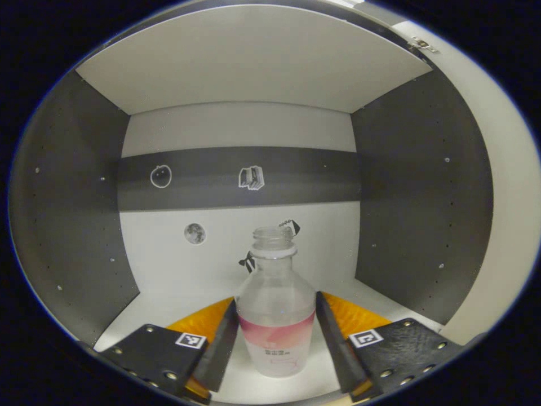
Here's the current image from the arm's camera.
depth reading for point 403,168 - 24 centimeters.
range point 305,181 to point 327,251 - 17 centimeters.
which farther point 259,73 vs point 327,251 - Point 327,251.
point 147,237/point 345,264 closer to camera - Point 147,237.
